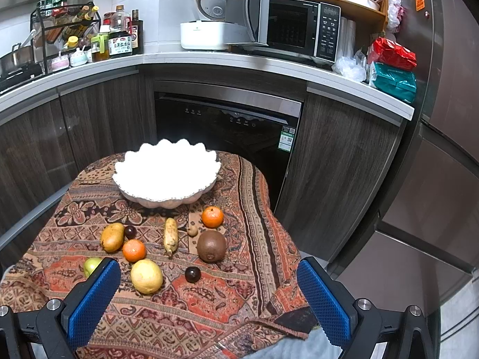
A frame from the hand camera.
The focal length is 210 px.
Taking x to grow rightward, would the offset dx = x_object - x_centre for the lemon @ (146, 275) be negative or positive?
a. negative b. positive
a
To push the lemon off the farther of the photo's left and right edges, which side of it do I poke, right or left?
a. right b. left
b
